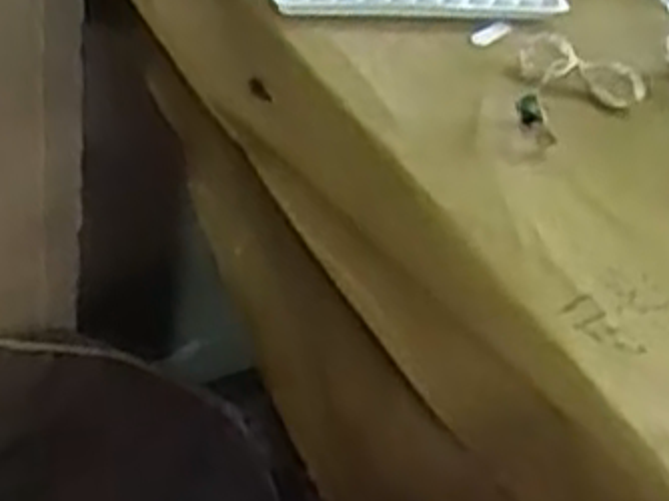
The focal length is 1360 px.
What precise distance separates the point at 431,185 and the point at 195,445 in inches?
15.51

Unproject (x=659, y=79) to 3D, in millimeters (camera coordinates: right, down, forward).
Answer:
(132, -69, 546)

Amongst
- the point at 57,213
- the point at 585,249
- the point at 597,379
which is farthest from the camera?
the point at 57,213

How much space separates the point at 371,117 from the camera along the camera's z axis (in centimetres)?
51.3

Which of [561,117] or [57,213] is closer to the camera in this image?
[561,117]

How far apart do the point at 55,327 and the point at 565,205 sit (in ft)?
1.42

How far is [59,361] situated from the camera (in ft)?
2.72

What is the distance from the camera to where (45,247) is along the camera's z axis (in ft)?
2.62

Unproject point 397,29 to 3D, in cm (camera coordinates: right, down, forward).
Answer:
(2.6, -9.3, 56.5)

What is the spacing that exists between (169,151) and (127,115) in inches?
2.69

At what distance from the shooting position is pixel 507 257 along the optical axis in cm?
46.3

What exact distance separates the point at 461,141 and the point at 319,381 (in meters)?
0.15

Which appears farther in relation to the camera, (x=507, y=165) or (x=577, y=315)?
(x=507, y=165)

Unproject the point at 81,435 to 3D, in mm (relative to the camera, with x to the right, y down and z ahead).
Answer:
(-151, 110, 830)

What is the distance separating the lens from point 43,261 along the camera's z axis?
797 millimetres

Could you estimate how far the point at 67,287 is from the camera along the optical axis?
859 millimetres

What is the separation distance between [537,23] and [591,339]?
7.23 inches

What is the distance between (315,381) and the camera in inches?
23.98

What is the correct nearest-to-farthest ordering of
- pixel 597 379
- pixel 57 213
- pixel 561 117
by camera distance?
1. pixel 597 379
2. pixel 561 117
3. pixel 57 213

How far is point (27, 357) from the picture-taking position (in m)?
0.83

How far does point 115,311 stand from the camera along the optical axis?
1315 mm

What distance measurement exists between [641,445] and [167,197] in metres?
0.82
